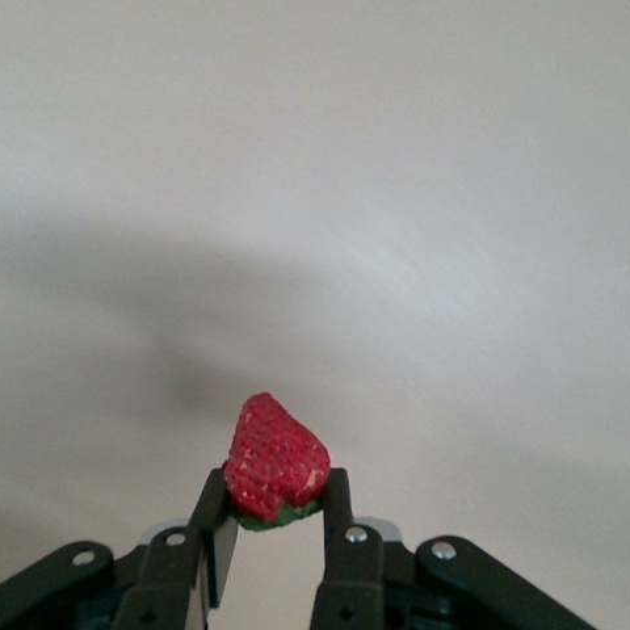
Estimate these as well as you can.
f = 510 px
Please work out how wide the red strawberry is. That'd be about 29 mm.
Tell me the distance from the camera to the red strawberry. Its depth is about 136 mm.
